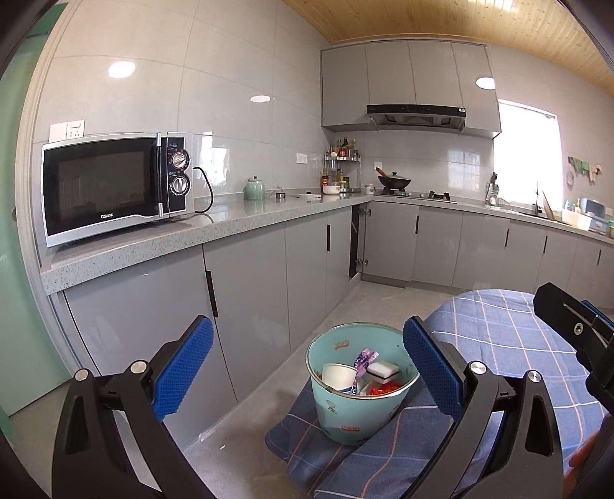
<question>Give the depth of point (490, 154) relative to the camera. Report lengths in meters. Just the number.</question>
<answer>1.704</answer>
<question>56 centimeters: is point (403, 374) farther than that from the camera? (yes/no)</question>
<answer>no</answer>
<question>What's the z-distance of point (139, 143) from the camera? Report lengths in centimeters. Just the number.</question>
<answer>47.5</answer>
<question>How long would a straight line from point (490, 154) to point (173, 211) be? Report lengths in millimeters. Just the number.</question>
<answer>2649</answer>
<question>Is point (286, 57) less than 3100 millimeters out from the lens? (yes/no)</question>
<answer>yes</answer>
